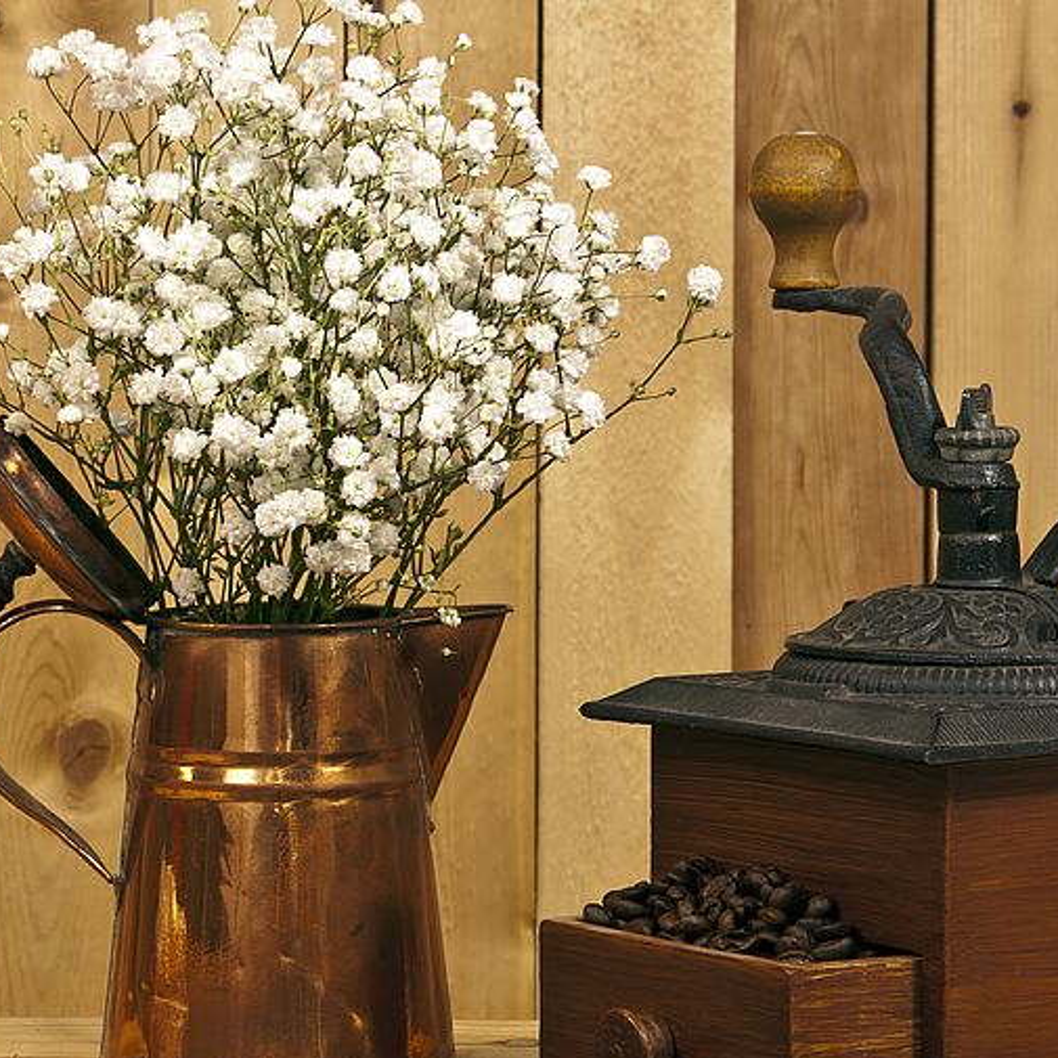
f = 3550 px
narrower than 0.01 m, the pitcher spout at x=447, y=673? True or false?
false
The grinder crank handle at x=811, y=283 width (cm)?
Approximately 3.7 cm.
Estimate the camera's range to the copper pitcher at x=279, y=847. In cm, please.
120.8 cm, roughly.
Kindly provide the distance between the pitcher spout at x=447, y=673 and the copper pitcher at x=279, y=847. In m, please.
That's roughly 0.112 m.
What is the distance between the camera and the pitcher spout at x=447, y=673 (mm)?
1283 mm or so.
